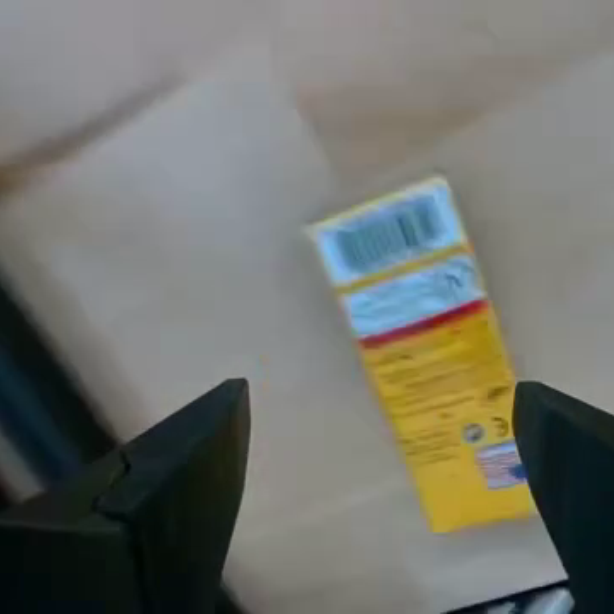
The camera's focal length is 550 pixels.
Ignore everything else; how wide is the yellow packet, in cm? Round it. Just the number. 3
